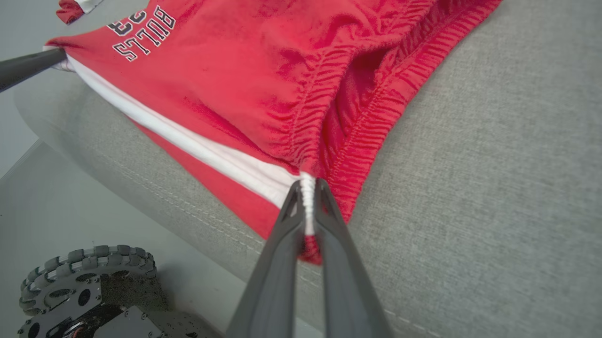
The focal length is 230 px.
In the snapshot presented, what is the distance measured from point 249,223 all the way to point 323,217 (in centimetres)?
6.1

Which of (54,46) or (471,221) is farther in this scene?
(54,46)

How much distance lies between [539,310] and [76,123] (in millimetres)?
354

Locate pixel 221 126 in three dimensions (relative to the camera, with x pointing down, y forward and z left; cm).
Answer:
(-2.6, 14.5, 5.0)

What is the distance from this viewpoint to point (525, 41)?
120 millimetres

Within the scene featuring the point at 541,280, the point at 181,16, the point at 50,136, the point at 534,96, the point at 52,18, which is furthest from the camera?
the point at 52,18

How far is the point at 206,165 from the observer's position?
14.2 cm

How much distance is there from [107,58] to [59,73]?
5.48 inches

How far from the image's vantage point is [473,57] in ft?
0.406

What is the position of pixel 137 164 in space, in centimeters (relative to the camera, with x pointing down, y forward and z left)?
(-0.3, 17.1, 12.2)

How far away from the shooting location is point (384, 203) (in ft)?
0.356

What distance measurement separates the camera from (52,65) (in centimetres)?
21.9

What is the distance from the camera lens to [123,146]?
0.184 metres

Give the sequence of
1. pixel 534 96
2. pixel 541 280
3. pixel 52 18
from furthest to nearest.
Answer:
pixel 52 18 > pixel 534 96 > pixel 541 280

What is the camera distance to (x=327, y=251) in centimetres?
6.9

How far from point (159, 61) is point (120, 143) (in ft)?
0.250

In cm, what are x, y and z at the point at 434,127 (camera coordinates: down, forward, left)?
(-2.0, 11.4, -6.6)

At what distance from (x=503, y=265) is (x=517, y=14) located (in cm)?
14.3

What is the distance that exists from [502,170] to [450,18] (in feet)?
0.307

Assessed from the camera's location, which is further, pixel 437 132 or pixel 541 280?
pixel 437 132

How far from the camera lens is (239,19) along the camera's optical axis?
177 millimetres

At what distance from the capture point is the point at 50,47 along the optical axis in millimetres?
221
